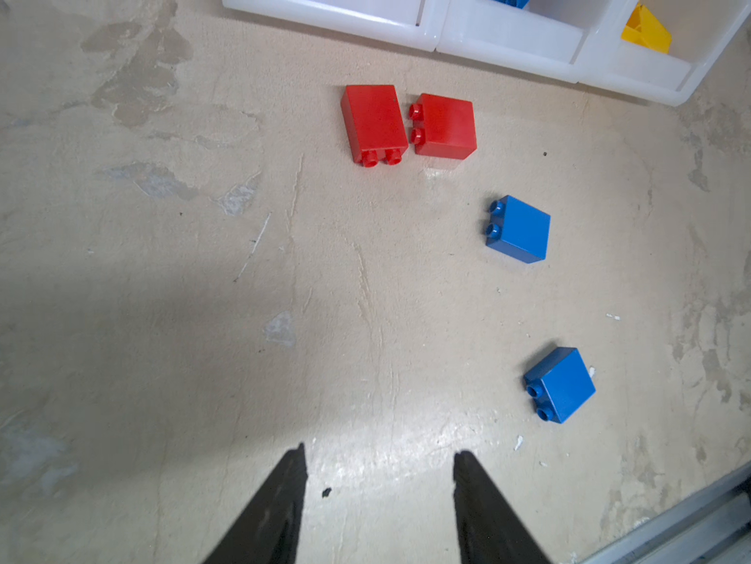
fingertip-to-red lego at pixel (376, 131) displacement ... left by 0.1 centimetres, then up by 7.6 centimetres, then forward by 15.0 centimetres
